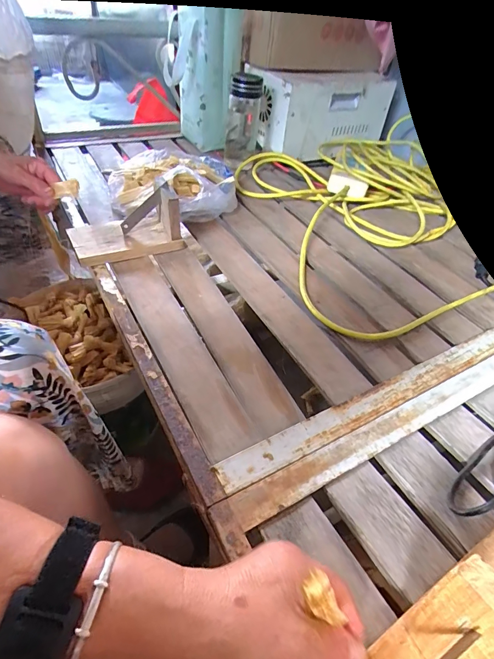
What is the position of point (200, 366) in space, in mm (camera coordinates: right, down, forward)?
(-56, 44, 445)

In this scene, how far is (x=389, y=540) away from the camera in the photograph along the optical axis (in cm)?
31.9

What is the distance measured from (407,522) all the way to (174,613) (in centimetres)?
22.4

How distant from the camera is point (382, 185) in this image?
0.777 metres

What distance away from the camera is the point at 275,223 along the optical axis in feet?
2.389

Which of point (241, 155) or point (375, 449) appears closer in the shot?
point (375, 449)

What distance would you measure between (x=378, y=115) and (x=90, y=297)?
2.645 feet

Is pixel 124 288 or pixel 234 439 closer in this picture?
pixel 234 439

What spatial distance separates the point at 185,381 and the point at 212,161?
55.9 centimetres

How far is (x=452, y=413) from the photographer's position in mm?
427

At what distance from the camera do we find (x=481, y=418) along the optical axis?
42.6 centimetres

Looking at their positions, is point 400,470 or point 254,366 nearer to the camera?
point 400,470

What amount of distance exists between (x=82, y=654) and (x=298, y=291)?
0.453 metres

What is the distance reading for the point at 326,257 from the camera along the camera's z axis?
0.641 metres

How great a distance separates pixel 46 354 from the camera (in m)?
0.342

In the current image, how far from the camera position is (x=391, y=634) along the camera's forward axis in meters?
0.256

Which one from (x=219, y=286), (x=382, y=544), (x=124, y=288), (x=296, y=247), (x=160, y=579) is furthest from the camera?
(x=296, y=247)

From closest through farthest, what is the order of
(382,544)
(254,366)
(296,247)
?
(382,544) → (254,366) → (296,247)

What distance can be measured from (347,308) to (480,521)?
0.979 feet

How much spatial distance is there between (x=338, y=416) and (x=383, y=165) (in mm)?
710

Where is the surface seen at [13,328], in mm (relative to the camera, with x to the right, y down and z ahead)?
(-210, -1, 336)

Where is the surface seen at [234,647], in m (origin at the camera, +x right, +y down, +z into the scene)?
(-0.007, 0.170, 0.199)

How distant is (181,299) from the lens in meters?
0.545
